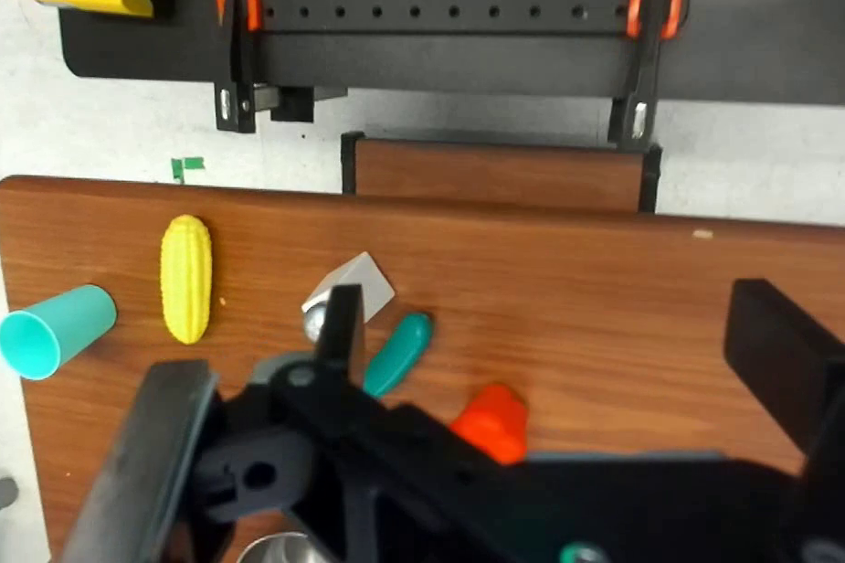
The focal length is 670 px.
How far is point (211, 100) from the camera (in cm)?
132.4
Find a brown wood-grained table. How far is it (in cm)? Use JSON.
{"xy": [556, 270], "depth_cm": 42.2}
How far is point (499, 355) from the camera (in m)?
0.45
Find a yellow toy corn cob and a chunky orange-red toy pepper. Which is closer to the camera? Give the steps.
Yellow toy corn cob: pixel (186, 281), depth ≈ 46.5 cm
Chunky orange-red toy pepper: pixel (497, 424), depth ≈ 39.2 cm
Compare the depths: 39.2 < 46.5
Answer: chunky orange-red toy pepper
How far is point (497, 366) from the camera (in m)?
0.45
